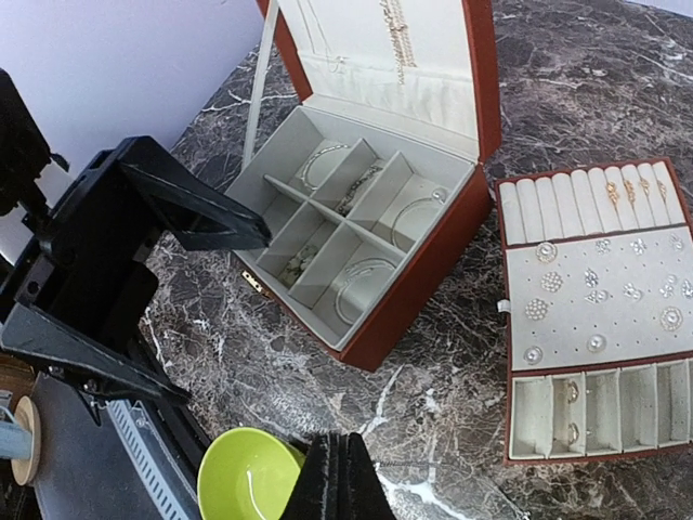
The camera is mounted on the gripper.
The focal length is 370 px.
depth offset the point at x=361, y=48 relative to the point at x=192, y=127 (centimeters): -38
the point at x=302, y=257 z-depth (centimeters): 36
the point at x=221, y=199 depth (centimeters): 14
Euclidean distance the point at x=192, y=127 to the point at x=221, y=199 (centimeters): 62
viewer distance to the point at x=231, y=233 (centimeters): 15
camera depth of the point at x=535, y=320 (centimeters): 22
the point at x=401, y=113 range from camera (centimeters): 30
